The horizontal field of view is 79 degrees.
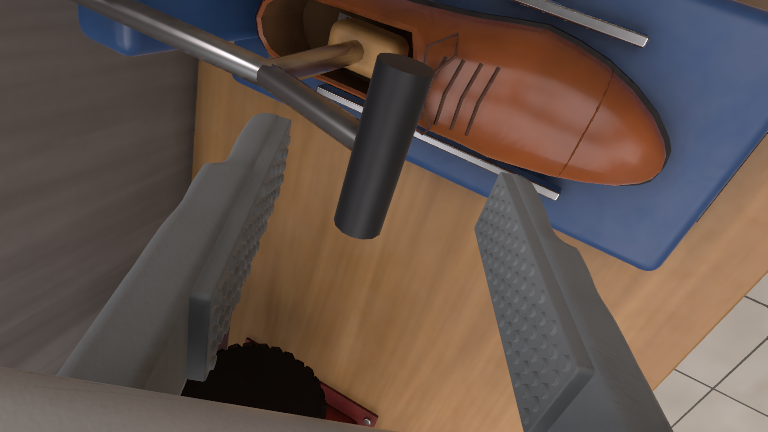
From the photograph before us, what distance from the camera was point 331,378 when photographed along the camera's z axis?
701 millimetres

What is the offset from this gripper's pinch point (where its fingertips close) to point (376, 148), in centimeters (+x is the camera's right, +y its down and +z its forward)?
(-0.5, -1.2, 4.7)

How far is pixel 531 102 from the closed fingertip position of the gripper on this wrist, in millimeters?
200

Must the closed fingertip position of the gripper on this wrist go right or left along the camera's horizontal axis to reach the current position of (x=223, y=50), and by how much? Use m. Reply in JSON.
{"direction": "left", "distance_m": 0.086}

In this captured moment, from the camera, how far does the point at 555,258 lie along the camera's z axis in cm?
10.4

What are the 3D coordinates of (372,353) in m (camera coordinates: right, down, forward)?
(-0.016, 0.189, 0.642)

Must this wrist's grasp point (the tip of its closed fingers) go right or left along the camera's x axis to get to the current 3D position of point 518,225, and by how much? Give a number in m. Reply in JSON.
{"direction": "right", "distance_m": 0.032}

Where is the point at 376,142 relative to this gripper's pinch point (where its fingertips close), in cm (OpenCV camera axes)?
(-0.5, -1.4, 4.6)

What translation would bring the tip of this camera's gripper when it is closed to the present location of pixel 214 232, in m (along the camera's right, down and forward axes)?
(-0.032, 0.019, -0.063)

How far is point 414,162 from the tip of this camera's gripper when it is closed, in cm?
28.8

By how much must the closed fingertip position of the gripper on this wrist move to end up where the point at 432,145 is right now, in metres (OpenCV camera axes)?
(0.040, -0.044, 0.253)

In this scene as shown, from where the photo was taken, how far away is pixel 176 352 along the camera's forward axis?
0.234 ft

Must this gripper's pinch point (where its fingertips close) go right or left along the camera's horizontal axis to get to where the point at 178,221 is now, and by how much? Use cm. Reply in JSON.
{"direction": "left", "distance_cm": 3.8}

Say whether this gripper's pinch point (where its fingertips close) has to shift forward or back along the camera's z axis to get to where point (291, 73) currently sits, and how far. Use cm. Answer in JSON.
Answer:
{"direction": "forward", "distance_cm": 10.9}

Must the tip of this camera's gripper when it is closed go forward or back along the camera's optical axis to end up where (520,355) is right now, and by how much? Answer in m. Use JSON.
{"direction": "back", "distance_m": 0.045}

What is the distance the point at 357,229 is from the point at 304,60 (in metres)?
0.111

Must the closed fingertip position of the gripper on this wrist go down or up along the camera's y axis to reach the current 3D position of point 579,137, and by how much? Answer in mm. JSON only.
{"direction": "up", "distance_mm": 38}

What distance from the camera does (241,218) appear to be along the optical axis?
0.291 feet
